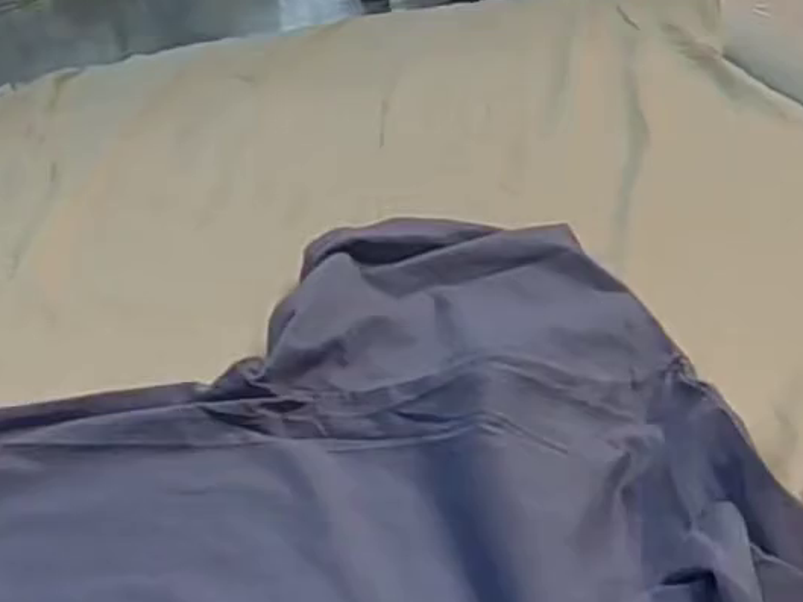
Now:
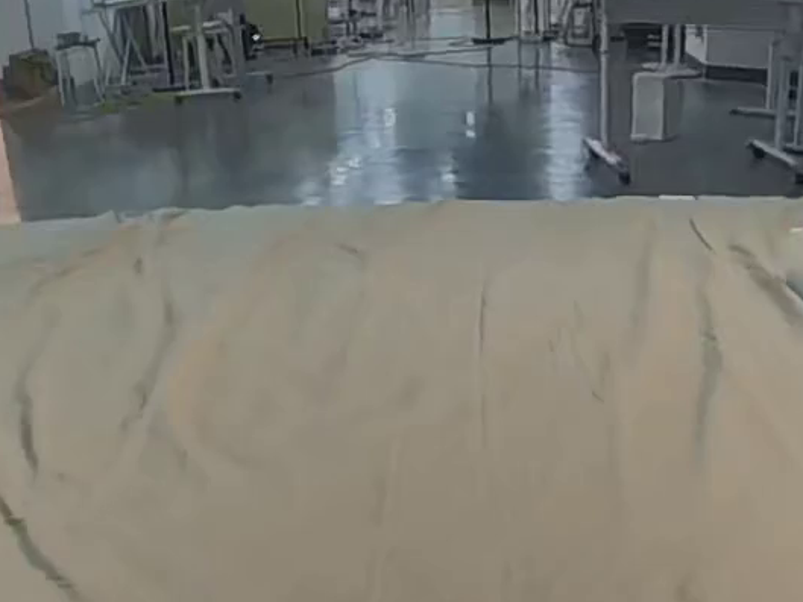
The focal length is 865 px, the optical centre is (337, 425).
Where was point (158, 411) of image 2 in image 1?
[32, 271]
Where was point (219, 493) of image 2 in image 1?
[86, 346]
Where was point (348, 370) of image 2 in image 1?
[234, 197]
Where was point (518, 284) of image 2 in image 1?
[425, 87]
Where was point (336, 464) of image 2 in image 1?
[213, 296]
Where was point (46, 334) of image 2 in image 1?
out of view
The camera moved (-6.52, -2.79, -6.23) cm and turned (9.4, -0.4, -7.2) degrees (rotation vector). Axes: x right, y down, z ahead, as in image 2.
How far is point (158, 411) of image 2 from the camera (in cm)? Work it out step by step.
Same point in image 1: (32, 271)
Lens distortion: too large to triangulate
Depth ≈ 66.6 cm
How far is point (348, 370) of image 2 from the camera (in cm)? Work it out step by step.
Same point in image 1: (234, 197)
Lens distortion: small
With the camera's turn undone = (234, 197) rotated by (-9.4, 0.4, 7.2) degrees = (263, 333)
Disparity in x = 263 - 348 = -85 px
Pixels from centre = 263 - 337 = -74 px
Depth = (focal length × move right - pixels from centre × move ahead) / disparity = (865 × (-6.52) - (-74) × (-6.23)) / (-85) = (-5639.8 - 461.02) / (-85) = -6100.82 / (-85) = 71.8 cm
